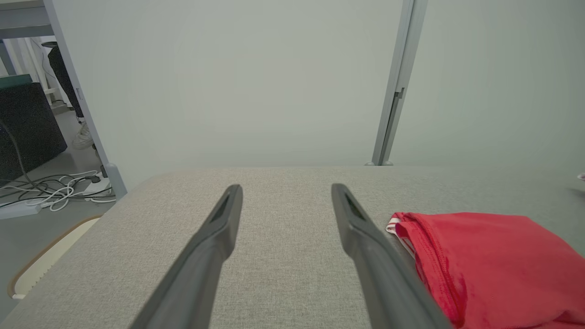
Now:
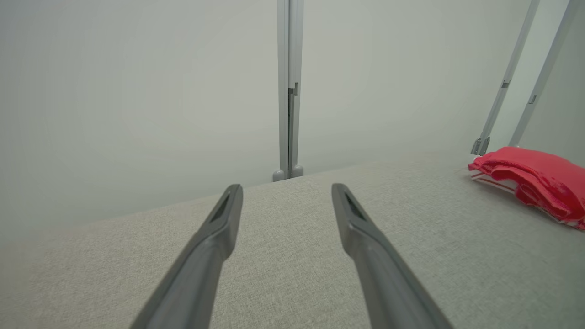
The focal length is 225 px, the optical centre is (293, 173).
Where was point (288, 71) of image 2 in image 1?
[398, 77]
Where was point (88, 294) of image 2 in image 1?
[264, 197]
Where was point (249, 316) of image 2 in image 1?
hidden
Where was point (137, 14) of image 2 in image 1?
[293, 30]
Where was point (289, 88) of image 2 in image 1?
[396, 92]
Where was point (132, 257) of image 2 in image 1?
[283, 186]
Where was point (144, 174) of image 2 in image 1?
[270, 146]
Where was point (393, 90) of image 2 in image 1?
[503, 103]
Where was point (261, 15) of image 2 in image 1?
[383, 31]
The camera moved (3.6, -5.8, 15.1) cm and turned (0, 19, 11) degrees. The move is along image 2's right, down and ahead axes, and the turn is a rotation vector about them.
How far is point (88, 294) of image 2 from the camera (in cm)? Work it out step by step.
In image 1: (264, 197)
Lens distortion: too large to triangulate
Estimated depth ≈ 21.4 cm
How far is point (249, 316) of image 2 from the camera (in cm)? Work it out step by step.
In image 1: hidden, so can't triangulate
Estimated depth ≈ 19.4 cm
